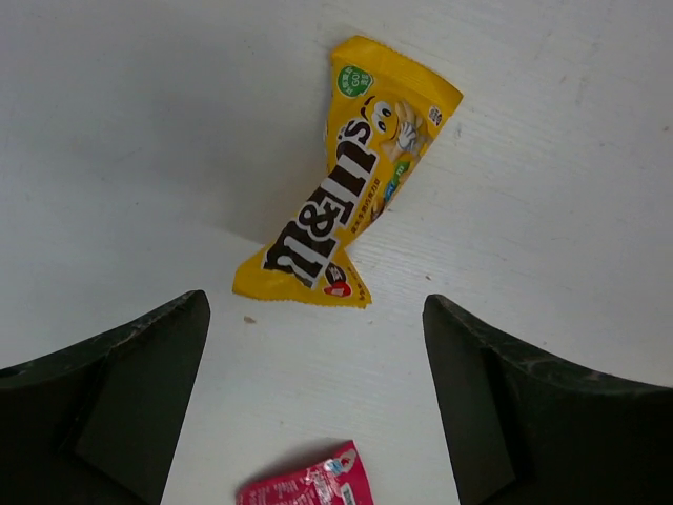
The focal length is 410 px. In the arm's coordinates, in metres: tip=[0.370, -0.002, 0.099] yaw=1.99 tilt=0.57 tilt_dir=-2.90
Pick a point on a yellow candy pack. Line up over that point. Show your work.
Yellow candy pack: pixel (352, 179)
Where the gripper would land: (309, 276)
Gap right in the image ≈ 0.019 m
Gap up in the image ≈ 0.040 m
Image right, in the arm's axes = (cos(yaw), sin(yaw)) = (cos(1.99), sin(1.99)) = (-0.407, 0.913)
Image up, in the arm's axes = (-sin(yaw), cos(yaw)) = (-0.913, -0.407)
Move = gap right × image right + gap up × image up = 0.019 × (-0.407, 0.913) + 0.040 × (-0.913, -0.407) = (-0.044, 0.001) m
New position = tip + move = (0.370, -0.002) + (-0.044, 0.001) = (0.326, -0.001) m
Distance to move = √((-0.044)² + 0.001²) = 0.044 m
Already lined up (within 0.02 m)? 0.044 ≥ 0.02, so no
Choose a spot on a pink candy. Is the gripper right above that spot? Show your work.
Pink candy: pixel (310, 483)
Where the gripper would land: (309, 276)
Gap right in the image ≈ 0.000 m
Gap up in the image ≈ -0.161 m
Image right, in the arm's axes = (cos(yaw), sin(yaw)) = (cos(1.99), sin(1.99)) = (-0.407, 0.913)
Image up, in the arm's axes = (-sin(yaw), cos(yaw)) = (-0.913, -0.407)
Move = gap right × image right + gap up × image up = 0.000 × (-0.407, 0.913) + (-0.161) × (-0.913, -0.407) = (0.147, 0.066) m
New position = tip + move = (0.370, -0.002) + (0.147, 0.066) = (0.517, 0.064) m
Distance to move = √(0.147² + 0.066²) = 0.161 m
Lined up (within 0.02 m)? 0.161 ≥ 0.02, so no
